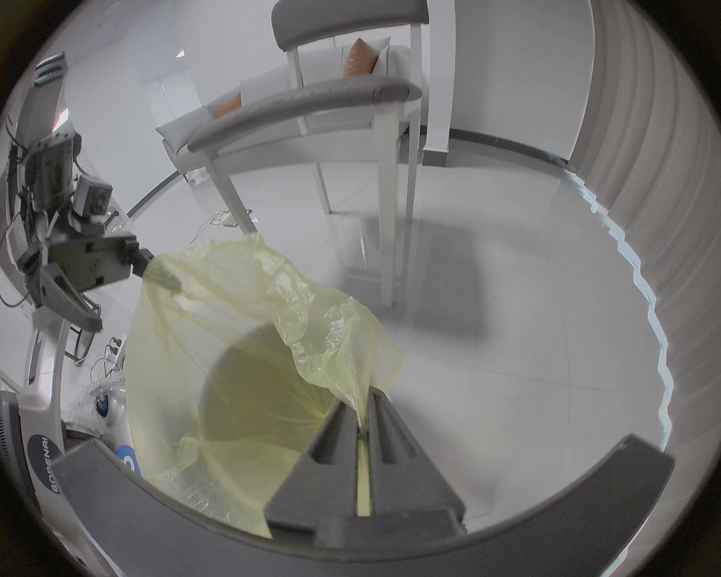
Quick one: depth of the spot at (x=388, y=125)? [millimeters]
173mm
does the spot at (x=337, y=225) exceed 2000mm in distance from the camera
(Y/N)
N
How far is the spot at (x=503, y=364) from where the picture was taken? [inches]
14.6in
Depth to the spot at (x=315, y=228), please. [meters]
0.725m
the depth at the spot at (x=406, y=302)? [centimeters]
49.5cm
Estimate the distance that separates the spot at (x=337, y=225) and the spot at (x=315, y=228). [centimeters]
8.7cm
